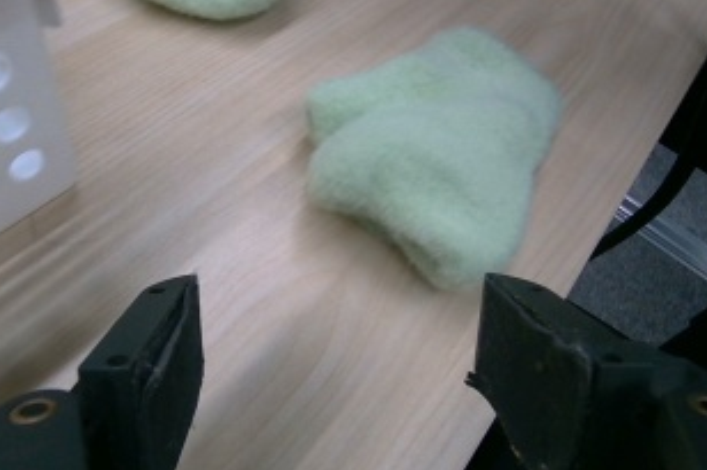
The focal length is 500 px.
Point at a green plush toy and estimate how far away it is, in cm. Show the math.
Pixel: (432, 129)
Opposite edges: (345, 79), (526, 204)
Apparent size = √((526 − 345)² + (204 − 79)²) = 220 px
Actual size ≈ 7.2 cm
Depth = focal length × actual size ÷ apparent size = 500 × 7.2 ÷ 220 = 16.4 cm
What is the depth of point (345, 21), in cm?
21.5
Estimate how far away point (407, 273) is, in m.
0.162
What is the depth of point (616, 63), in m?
0.244
